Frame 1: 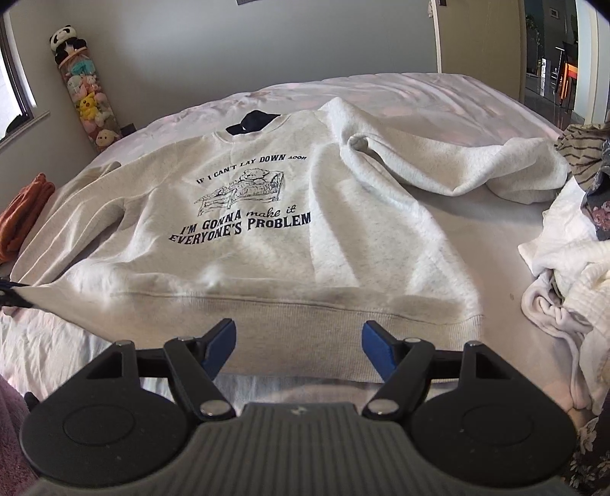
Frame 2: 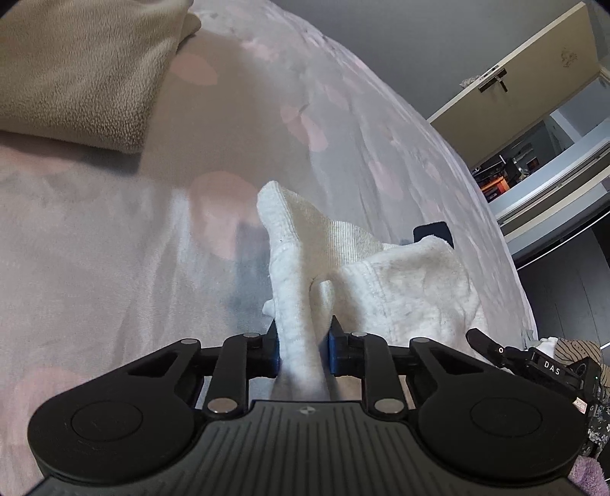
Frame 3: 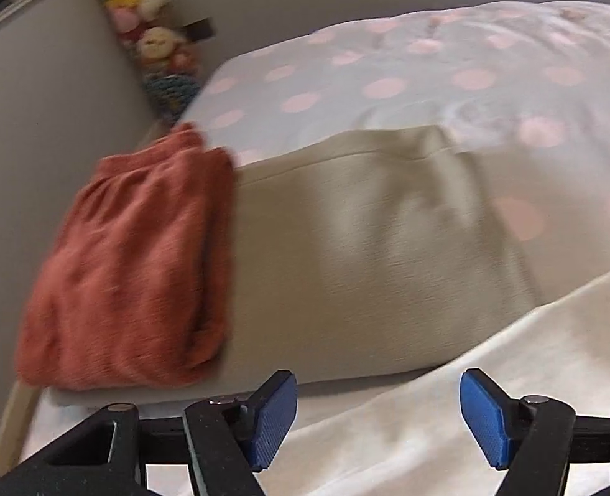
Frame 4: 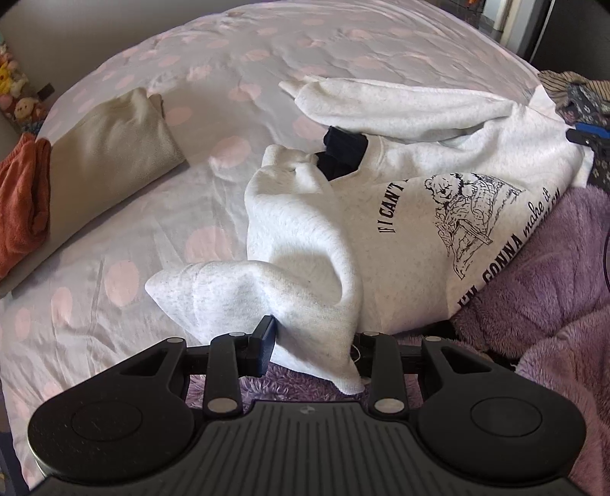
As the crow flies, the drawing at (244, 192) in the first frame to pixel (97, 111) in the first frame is 2.052 meters.
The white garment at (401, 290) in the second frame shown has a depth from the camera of 0.166 meters.
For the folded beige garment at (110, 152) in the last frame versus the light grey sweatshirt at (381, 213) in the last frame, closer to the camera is the light grey sweatshirt.
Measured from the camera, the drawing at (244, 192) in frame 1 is 0.439 meters away.
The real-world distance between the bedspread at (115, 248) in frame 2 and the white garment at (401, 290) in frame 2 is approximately 0.170 meters.
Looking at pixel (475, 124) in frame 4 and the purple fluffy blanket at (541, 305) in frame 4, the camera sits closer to the purple fluffy blanket at (541, 305) in frame 4.
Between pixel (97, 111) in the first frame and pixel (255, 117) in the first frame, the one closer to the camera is pixel (255, 117) in the first frame.
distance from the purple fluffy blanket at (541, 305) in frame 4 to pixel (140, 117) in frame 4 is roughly 0.665 meters
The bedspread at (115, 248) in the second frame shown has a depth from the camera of 0.133 meters.
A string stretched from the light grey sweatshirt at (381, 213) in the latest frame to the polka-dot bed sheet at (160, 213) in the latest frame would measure 0.329 meters.
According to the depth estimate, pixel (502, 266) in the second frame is 0.712 meters from the camera.
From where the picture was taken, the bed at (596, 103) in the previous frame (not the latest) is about 0.574 meters away.
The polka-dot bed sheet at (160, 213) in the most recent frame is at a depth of 0.405 meters.
